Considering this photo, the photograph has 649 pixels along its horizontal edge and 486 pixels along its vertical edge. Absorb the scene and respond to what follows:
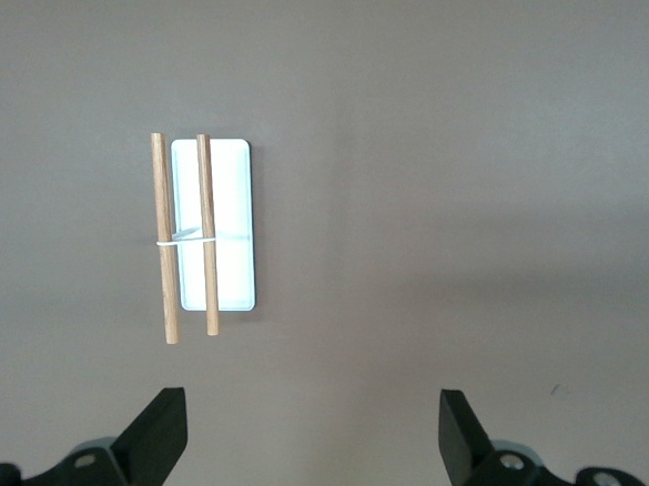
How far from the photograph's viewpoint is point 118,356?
648mm

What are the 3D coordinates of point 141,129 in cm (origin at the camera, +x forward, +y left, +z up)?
(59.7, 24.9, 15.5)

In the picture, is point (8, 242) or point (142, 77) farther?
point (8, 242)

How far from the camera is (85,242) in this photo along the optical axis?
624 mm

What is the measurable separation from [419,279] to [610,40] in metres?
0.398

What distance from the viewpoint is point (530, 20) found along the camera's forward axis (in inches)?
21.64

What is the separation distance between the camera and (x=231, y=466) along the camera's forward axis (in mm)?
666

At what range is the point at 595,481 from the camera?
0.094 metres

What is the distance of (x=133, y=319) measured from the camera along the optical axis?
638 millimetres

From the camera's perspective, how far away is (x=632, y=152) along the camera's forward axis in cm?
56.7

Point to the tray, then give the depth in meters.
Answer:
(233, 215), 0.599 meters

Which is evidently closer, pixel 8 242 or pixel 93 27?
pixel 93 27

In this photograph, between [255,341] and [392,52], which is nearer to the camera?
[392,52]

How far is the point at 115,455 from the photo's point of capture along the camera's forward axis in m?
0.117

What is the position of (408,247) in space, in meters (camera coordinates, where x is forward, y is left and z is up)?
(0.601, -0.119, -0.007)

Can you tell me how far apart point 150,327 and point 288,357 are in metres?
0.209

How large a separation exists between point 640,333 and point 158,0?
2.664ft

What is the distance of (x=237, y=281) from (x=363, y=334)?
0.643ft
